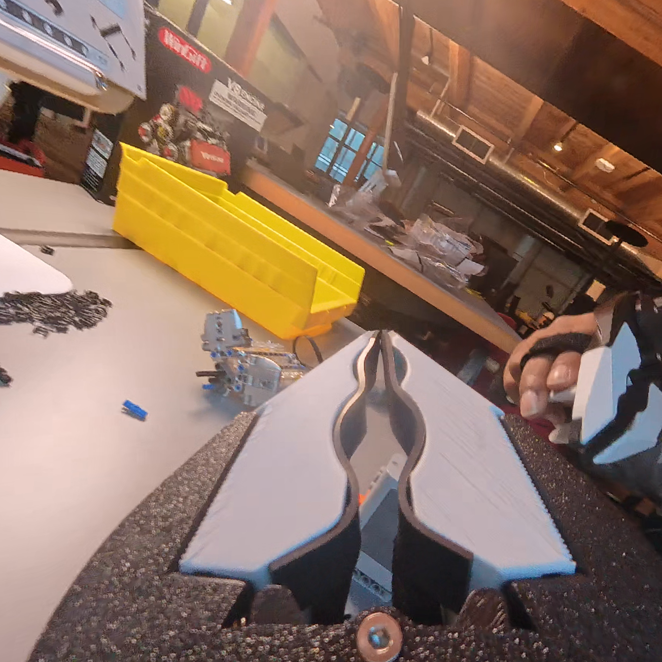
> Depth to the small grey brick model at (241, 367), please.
About 33.8 cm from the camera.
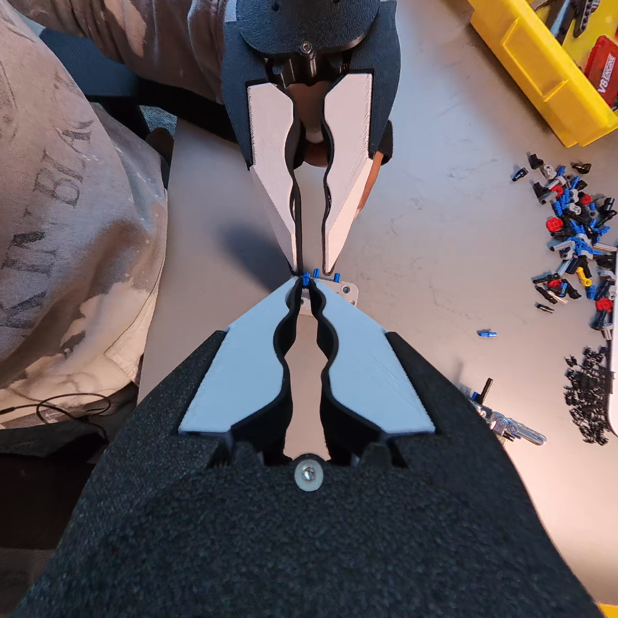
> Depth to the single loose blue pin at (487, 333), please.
About 27.8 cm from the camera.
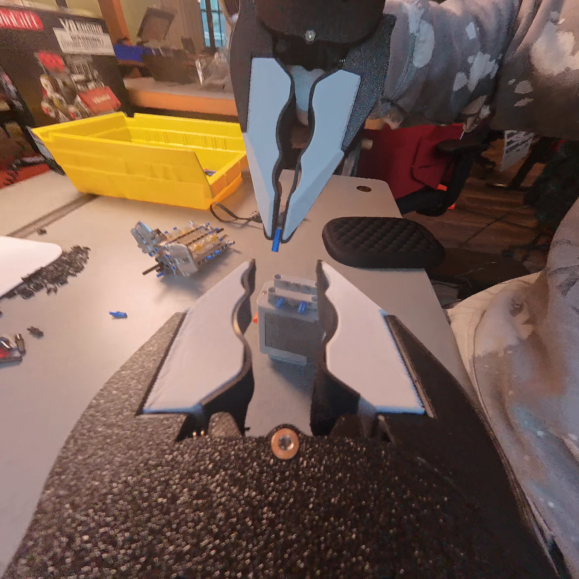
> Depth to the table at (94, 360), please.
About 22.2 cm from the camera.
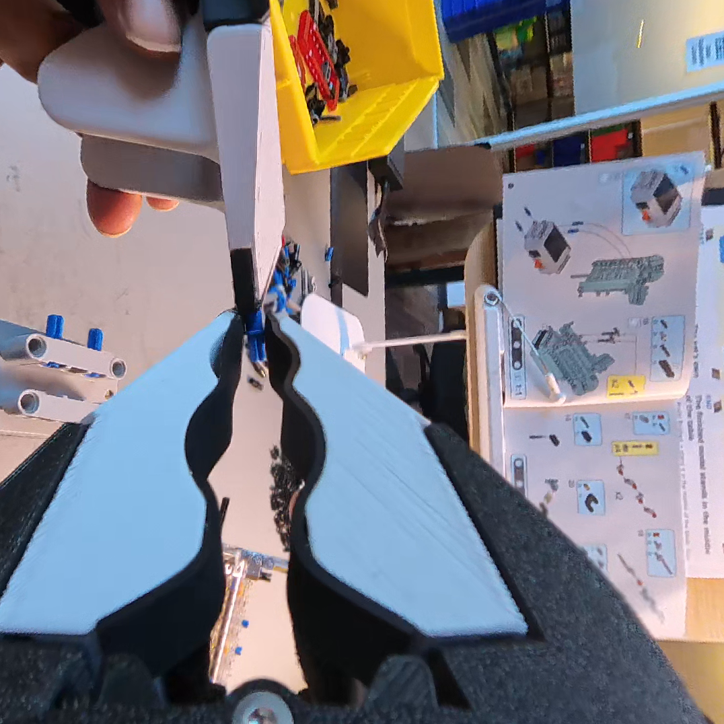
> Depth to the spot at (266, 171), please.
About 13.5 cm from the camera.
